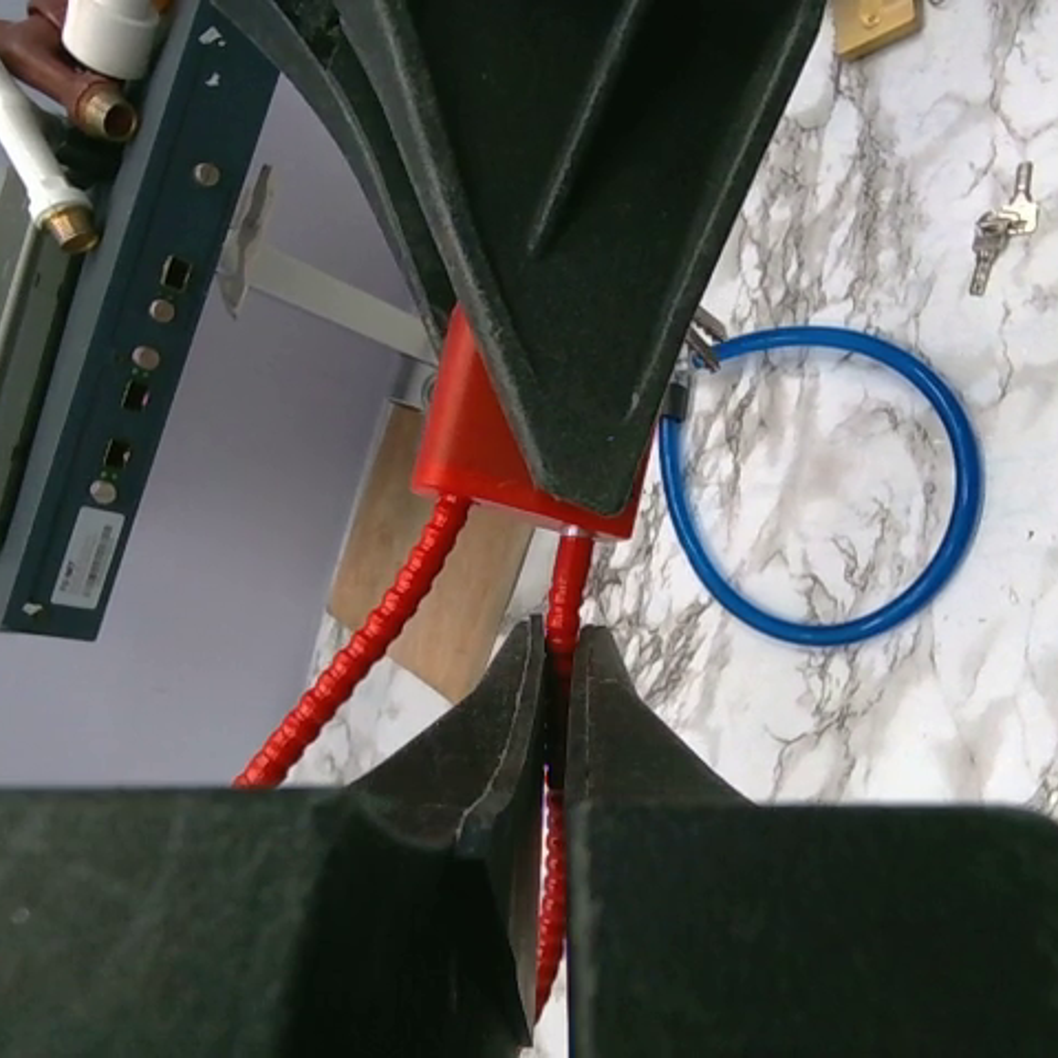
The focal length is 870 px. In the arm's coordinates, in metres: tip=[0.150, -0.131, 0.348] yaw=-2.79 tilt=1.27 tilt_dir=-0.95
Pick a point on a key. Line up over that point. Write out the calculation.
Key: pixel (997, 225)
Where the gripper would land: (566, 648)
Error right in the picture ≈ 0.004 m
Error up in the picture ≈ 0.270 m
Picture right, in the arm's axes = (cos(yaw), sin(yaw)) = (cos(-2.79), sin(-2.79)) = (-0.939, -0.344)
Picture up, in the arm's axes = (-sin(yaw), cos(yaw)) = (0.344, -0.939)
Move = error right × picture right + error up × picture up = 0.004 × (-0.939, -0.344) + 0.270 × (0.344, -0.939) = (0.089, -0.255) m
Target = tip + move = (0.150, -0.131) + (0.089, -0.255) = (0.239, -0.386) m
Distance to move = √(0.089² + (-0.255)²) = 0.270 m
Lined up before the move (within 0.02 m)? 0.270 ≥ 0.02, so no
